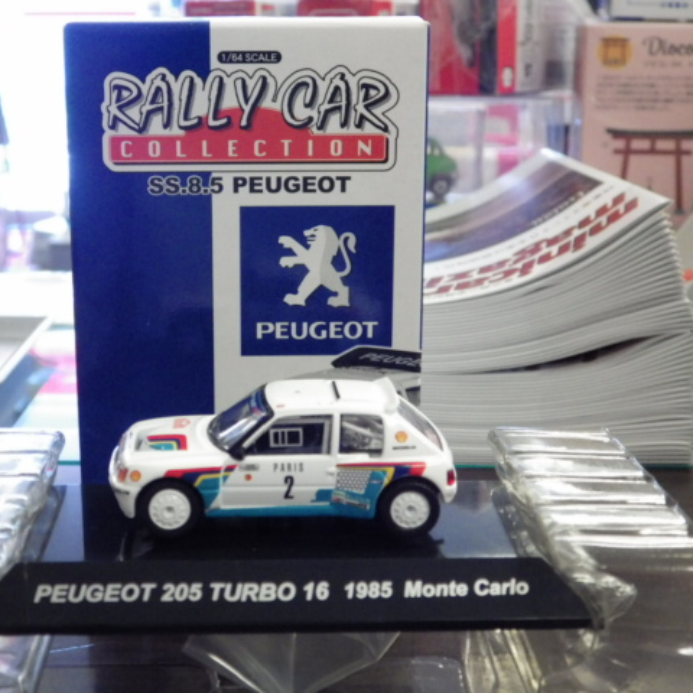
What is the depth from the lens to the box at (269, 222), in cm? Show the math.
Edges: (103, 23), (103, 482)
Actual size parallel to the image plane ≈ 9.4 cm
Apparent size = 482 - 23 = 459 px
Focal length ≈ 1330 px
Distance = focal length × actual size / apparent size = 1330 × 9.4 / 459 = 27.2 cm
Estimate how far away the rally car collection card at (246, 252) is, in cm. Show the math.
Edges: (103, 23), (103, 483)
Actual size parallel to the image plane ≈ 9.5 cm
Apparent size = 483 - 23 = 460 px
Distance = focal length × actual size / apparent size = 1330 × 9.5 / 460 = 27.5 cm
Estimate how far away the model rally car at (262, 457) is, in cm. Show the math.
Edges: (110, 457), (454, 459)
Actual size parallel to the image plane ≈ 6.0 cm
Apparent size = √((454 - 110)² + (459 - 457)²) = 344 px
Distance = focal length × actual size / apparent size = 1330 × 6.0 / 344 = 23.2 cm
